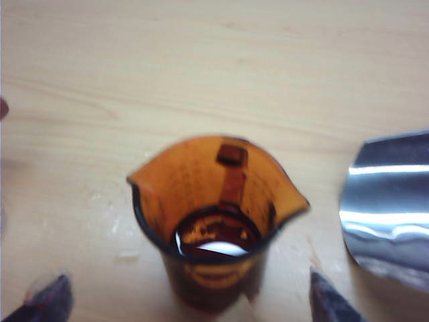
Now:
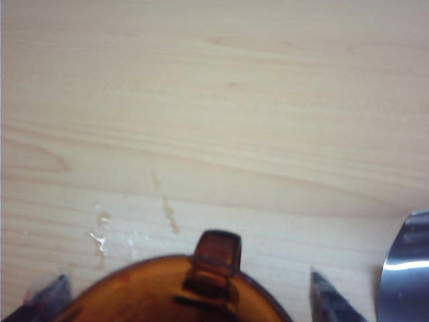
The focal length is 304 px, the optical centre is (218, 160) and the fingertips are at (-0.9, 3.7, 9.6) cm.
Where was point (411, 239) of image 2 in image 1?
[367, 152]
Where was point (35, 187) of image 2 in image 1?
[94, 130]
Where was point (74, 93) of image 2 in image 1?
[113, 64]
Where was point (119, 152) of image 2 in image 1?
[154, 108]
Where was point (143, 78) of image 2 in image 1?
[169, 54]
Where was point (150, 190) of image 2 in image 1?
[180, 133]
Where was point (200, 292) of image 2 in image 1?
[226, 162]
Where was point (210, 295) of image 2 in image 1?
[232, 163]
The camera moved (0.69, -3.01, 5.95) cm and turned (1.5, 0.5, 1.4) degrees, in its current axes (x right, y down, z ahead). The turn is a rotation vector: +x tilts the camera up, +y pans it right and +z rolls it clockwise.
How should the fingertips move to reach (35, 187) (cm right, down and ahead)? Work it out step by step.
Same point in image 1: (94, 130)
Lens distortion: small
Without the rotation = (94, 130) rotated by (-1.5, -0.5, -1.4) degrees = (91, 141)
Shift in x = 91 - 35 = 56 px
Pixels from centre = 91 - 218 = -127 px
Depth = (focal length * move right - pixels from centre * move ahead) / shift = (304 * 0.69 - (-127) * 5.95) / 56 = (209.76 - (-755.65)) / 56 = 965.41 / 56 = 17.2 cm
Right of the camera = (x - centre x) * depth / focal length = (35 - 218) * 17.2 / 304 = -10.4 cm
Down from the camera = (y - centre y) * depth / focal length = (187 - 160) * 17.2 / 304 = 1.5 cm
Offset = (right, down, depth) - fingertips = (-10.4, 1.5, 17.2) - (-0.9, 3.7, 9.6) = (-9.5, -2.2, 7.6) cm
If I closed now, would that point be between the fingertips? no
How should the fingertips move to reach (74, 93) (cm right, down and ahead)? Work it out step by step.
Same point in image 1: (113, 64)
Lens distortion: small
Without the rotation = (113, 64) rotated by (-1.5, -0.5, -1.4) degrees = (109, 75)
Shift in x = 109 - 74 = 35 px
Pixels from centre = 109 - 218 = -109 px
Depth = (focal length * move right - pixels from centre * move ahead) / shift = (304 * 0.69 - (-109) * 5.95) / 35 = (209.76 - (-648.55)) / 35 = 858.31 / 35 = 24.5 cm
Right of the camera = (x - centre x) * depth / focal length = (74 - 218) * 24.5 / 304 = -11.6 cm
Down from the camera = (y - centre y) * depth / focal length = (93 - 160) * 24.5 / 304 = -5.4 cm
Offset = (right, down, depth) - fingertips = (-11.6, -5.4, 24.5) - (-0.9, 3.7, 9.6) = (-10.7, -9.1, 14.9) cm
If I closed now, would that point be between the fingertips? no
